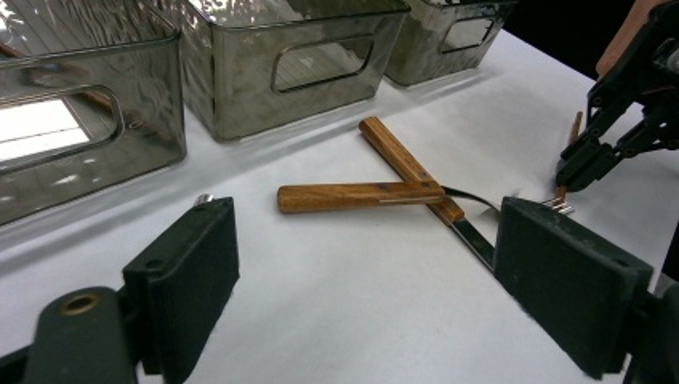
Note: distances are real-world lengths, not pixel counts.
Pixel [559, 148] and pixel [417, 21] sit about 18cm from each other.
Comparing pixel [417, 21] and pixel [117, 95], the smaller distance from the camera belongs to pixel [117, 95].
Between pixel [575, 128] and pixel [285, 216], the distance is 32cm.
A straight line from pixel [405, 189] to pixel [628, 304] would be 15cm long.
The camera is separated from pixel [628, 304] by 6cm.
